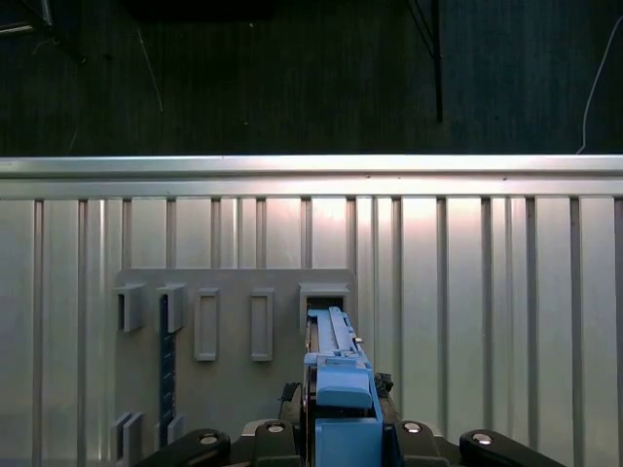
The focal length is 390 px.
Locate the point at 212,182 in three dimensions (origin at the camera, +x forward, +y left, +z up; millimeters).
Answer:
(339, 87, 49)

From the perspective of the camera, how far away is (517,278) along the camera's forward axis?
0.337 m

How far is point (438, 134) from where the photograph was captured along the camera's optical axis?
115.5 centimetres

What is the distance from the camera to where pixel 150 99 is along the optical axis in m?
1.160

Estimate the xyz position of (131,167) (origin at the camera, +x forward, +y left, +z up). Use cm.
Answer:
(33.7, 15.8, 6.2)

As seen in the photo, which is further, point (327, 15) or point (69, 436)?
point (327, 15)

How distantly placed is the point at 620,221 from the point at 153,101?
1.184 meters

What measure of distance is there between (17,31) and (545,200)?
4.241 feet

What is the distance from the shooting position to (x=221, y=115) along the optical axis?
3.794ft

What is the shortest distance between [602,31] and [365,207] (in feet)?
4.400

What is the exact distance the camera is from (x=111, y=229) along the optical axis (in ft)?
1.105

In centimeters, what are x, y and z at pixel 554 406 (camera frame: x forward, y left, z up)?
(33.4, -21.3, -14.8)

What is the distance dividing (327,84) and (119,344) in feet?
3.343

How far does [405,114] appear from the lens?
1.155 metres

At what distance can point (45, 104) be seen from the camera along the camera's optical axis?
116.3cm

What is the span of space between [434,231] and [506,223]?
0.215 ft

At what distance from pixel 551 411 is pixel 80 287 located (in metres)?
0.428

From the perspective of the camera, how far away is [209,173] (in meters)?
0.338

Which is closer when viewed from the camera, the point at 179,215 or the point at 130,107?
the point at 179,215

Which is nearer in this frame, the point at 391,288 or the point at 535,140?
the point at 391,288

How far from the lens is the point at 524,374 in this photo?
33.5cm
